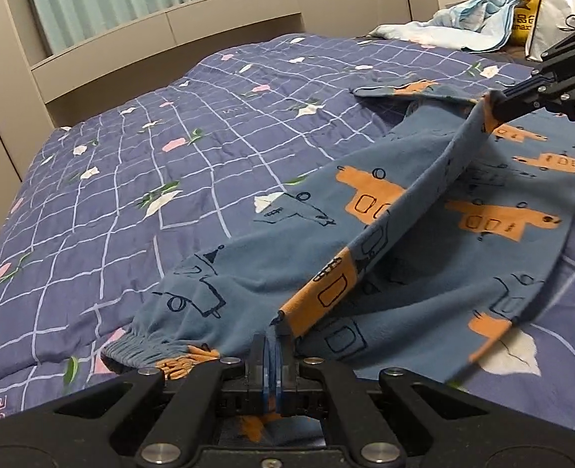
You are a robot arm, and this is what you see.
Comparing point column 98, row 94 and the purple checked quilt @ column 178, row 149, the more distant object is point column 98, row 94.
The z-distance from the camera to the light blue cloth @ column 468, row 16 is 1.09 m.
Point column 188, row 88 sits 1.09 m from the camera.
